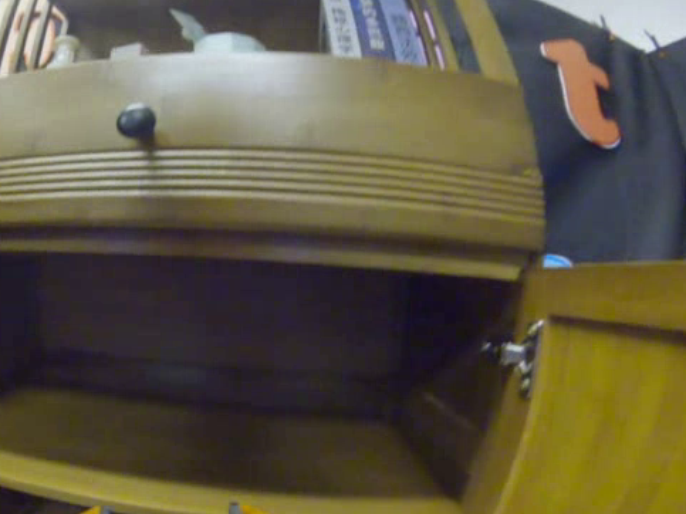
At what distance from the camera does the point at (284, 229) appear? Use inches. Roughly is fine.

9in

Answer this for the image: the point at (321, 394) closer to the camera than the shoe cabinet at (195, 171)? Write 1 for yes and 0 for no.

0

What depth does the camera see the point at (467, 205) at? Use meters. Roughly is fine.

0.24m

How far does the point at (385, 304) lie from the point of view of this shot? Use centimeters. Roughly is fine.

51cm

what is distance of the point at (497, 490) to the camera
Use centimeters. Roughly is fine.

21cm

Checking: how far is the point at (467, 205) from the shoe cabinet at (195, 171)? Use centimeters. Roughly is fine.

14cm

